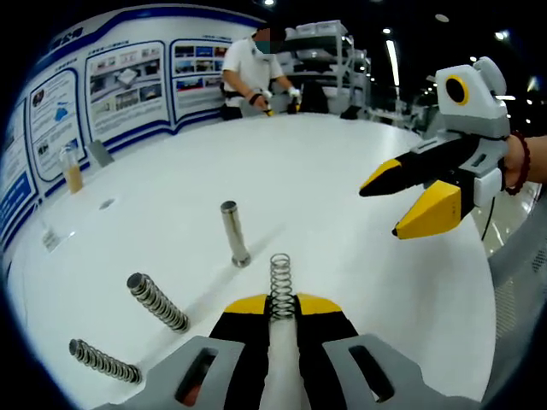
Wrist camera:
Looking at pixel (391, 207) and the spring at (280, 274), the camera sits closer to the spring at (280, 274).
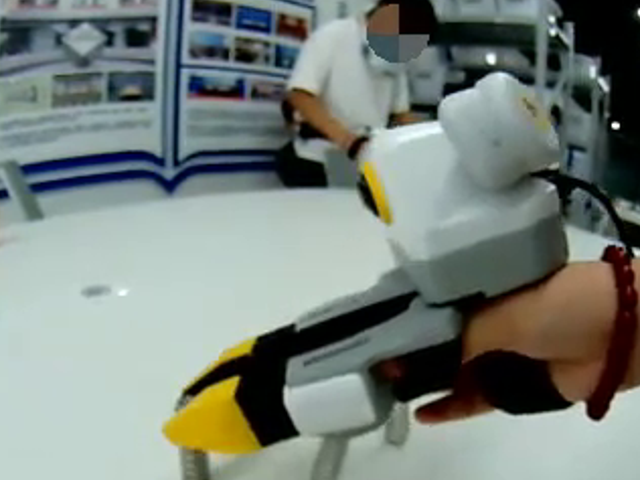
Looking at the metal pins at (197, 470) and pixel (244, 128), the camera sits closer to the metal pins at (197, 470).
